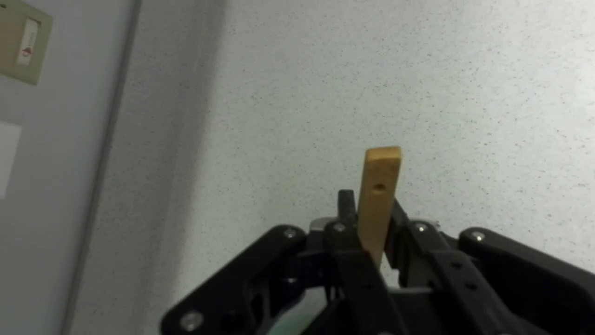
camera range to point (268,242): 12 centimetres
camera range to point (56,231): 35 centimetres
camera range to point (547,131): 29 centimetres
camera range to point (425,197): 32 centimetres
camera range to point (168,65): 43 centimetres
camera range to point (383,118): 35 centimetres
viewer distance to point (12,74): 30 centimetres
